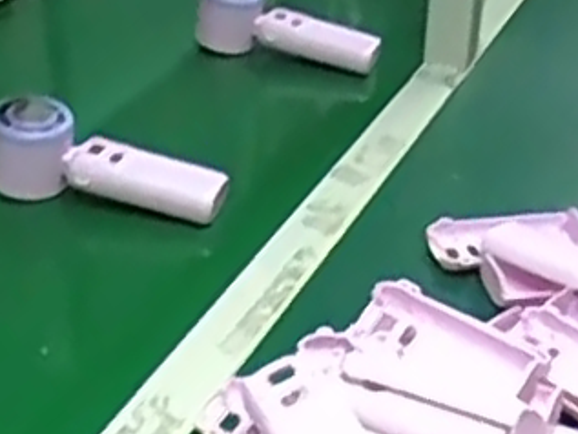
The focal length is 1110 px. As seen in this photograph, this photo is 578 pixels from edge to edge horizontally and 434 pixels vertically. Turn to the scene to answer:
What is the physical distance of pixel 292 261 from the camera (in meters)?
0.724

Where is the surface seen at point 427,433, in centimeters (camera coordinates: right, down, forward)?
(6.6, 10.3, 52.5)

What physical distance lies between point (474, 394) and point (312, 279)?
0.177m

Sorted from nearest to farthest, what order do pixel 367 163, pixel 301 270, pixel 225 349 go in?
pixel 225 349
pixel 301 270
pixel 367 163

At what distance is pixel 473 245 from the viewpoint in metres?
0.730

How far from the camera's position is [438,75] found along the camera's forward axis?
954 millimetres

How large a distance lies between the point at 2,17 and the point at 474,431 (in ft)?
2.572

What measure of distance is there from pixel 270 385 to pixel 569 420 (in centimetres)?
16.8

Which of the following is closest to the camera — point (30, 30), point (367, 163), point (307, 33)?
point (367, 163)

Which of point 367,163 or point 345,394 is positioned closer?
point 345,394

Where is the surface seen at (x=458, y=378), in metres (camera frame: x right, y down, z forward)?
(0.090, 0.086, 0.585)

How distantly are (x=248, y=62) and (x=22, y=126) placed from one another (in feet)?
0.905

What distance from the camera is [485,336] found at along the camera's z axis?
23.56 inches

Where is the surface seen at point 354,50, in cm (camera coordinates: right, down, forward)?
(5.7, -14.4, 96.0)

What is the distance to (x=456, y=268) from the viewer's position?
2.356 feet

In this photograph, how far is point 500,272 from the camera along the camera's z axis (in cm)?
69.8

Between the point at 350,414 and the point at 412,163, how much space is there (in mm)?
312

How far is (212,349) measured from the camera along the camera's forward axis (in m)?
0.636

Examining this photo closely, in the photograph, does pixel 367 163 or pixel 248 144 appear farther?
pixel 248 144

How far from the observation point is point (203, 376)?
24.40 inches

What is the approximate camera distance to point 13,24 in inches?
45.14

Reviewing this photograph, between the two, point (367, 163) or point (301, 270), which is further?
point (367, 163)

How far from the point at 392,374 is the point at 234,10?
477 millimetres
